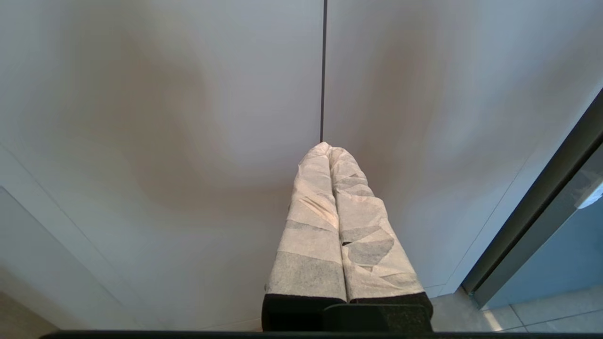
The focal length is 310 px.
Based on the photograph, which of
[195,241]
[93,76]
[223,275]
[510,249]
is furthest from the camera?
[510,249]

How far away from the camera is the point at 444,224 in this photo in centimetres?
80.4

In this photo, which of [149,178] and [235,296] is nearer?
[149,178]

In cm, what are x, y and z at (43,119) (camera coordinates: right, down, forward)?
(-34.1, -7.2, 40.1)

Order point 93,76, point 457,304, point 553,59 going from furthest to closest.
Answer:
point 457,304
point 553,59
point 93,76

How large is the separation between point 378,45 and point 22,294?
0.668 meters

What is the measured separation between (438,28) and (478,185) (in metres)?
0.428

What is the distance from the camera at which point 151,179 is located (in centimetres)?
50.7

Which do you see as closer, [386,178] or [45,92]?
[45,92]

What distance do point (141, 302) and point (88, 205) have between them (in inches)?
15.00

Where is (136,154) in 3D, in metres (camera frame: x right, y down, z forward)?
(-0.254, -0.029, 0.468)

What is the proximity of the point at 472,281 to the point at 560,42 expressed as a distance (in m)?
0.898

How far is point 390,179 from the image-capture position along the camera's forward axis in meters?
0.631

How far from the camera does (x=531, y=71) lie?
509 millimetres

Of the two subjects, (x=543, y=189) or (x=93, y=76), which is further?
(x=543, y=189)

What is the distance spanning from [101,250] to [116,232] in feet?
0.227

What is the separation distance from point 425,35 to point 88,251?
71.2 centimetres

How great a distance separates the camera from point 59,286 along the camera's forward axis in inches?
22.11

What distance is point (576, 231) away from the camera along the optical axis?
0.783m

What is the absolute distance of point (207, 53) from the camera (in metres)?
0.388

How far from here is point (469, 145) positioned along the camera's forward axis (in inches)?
23.88

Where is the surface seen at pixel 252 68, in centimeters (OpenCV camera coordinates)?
(-6.7, -14.2, 41.4)

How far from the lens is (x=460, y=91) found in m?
0.509
